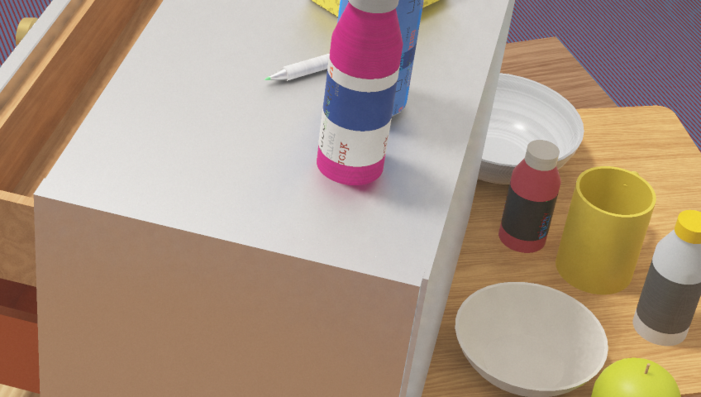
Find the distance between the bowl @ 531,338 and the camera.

1.289 m.

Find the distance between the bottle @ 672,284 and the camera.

1.264 m.

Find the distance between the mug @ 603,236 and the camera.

1.309 m.

